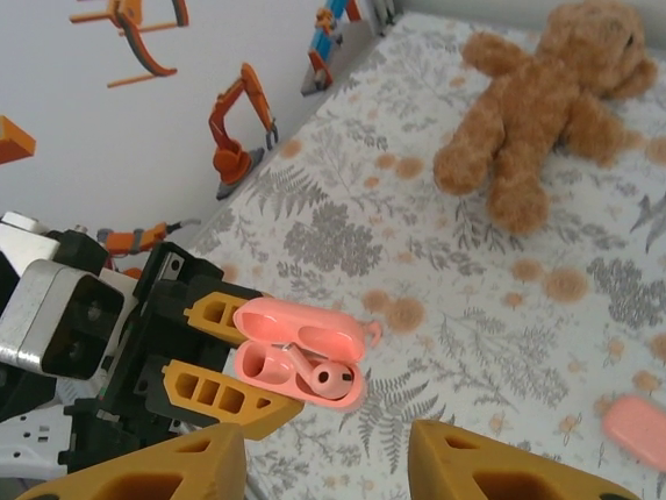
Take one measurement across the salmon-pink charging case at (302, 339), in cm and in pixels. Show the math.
Real size ≈ 4.1 cm
Opposite edges: (291, 397), (309, 305)
Apparent size = sqrt((309 - 291)^2 + (397 - 305)^2) = 94 px
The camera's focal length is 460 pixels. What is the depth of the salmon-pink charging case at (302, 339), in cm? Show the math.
Depth = focal length * real size / apparent size = 460 * 4.1 / 94 = 20.1 cm
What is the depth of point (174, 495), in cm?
6.4
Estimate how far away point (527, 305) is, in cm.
48.5
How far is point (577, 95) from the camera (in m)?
0.52
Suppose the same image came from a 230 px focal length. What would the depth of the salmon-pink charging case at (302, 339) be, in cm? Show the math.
Depth = focal length * real size / apparent size = 230 * 4.1 / 94 = 10.0 cm
